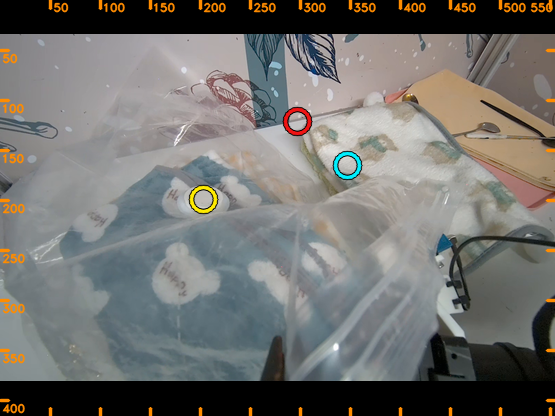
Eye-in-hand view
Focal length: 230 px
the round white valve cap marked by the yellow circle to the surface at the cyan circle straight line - 249 millimetres
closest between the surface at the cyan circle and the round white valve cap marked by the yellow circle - the round white valve cap marked by the yellow circle
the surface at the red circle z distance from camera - 565 millimetres
